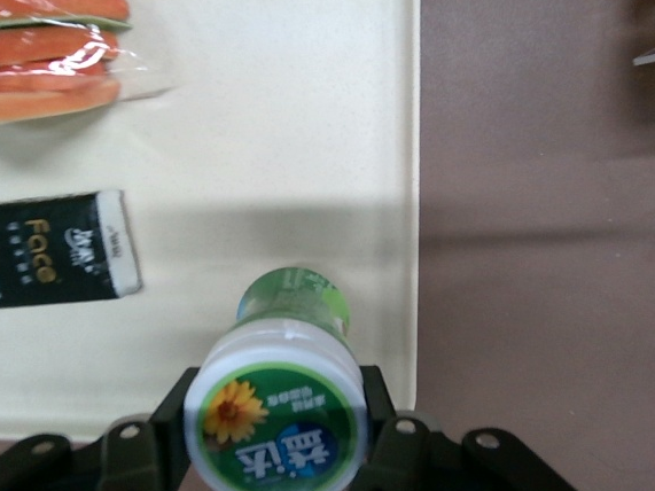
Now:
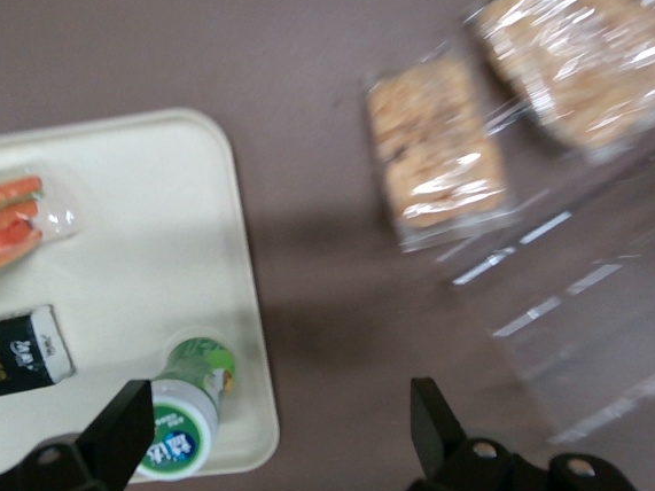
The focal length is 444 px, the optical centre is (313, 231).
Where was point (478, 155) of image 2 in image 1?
out of view
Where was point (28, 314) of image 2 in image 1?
[92, 195]
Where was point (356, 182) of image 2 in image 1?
[595, 49]
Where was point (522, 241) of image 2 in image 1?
out of view
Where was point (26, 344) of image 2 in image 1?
[87, 235]
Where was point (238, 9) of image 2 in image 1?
out of view
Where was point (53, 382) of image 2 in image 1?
[116, 295]
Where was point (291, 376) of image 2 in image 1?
[441, 330]
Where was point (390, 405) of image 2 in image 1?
[575, 388]
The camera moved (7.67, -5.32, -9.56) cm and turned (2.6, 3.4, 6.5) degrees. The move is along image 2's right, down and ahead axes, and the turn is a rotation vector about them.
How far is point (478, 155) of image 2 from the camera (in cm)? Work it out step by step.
Same point in image 1: out of view, so can't triangulate
Estimated depth ≈ 24.7 cm
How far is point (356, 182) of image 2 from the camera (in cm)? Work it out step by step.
Same point in image 1: (595, 49)
Lens distortion: small
Corrected for the turn = (595, 49) rotated by (-2.6, -3.4, -6.5) degrees = (535, 50)
Parallax in x = 535 − 356 = 179 px
Pixels from centre = 535 − 313 = 222 px
Depth = (focal length × move right − pixels from centre × move ahead) ÷ parallax = (444 × 7.67 − 222 × (-9.56)) ÷ 179 = (3405.48 − (-2122.32)) ÷ 179 = 5527.8 ÷ 179 = 30.9 cm
